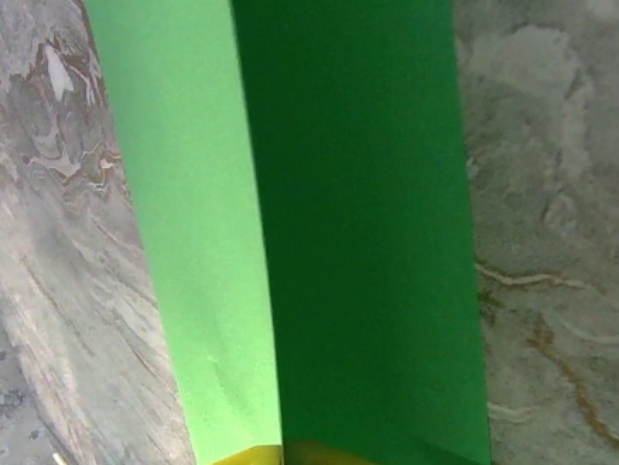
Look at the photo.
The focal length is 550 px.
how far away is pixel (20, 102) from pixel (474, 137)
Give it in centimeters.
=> 22.0 cm
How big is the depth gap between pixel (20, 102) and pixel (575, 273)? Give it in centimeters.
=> 16.5 cm
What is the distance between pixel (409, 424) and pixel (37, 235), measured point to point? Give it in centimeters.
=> 27.2 cm
